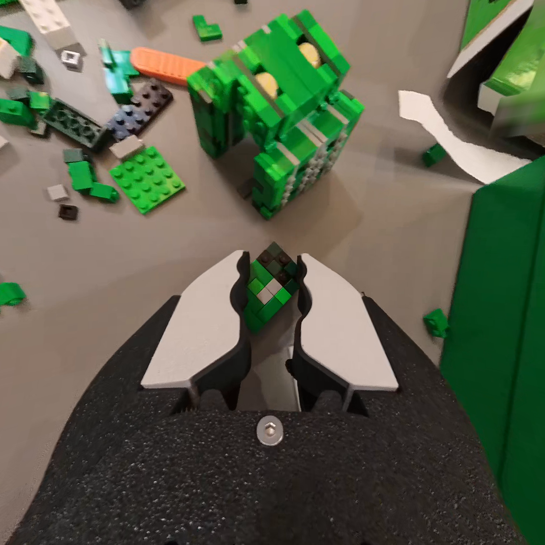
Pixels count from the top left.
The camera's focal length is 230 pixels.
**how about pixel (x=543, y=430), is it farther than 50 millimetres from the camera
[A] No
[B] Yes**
[B]

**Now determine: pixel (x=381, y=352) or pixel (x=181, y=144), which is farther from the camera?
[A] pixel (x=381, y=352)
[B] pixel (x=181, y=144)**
[B]

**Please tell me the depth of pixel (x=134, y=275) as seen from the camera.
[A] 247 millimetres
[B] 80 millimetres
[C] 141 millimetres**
[C]

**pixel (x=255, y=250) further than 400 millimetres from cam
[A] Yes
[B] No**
[B]

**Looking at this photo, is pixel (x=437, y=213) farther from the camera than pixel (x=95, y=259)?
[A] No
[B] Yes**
[B]

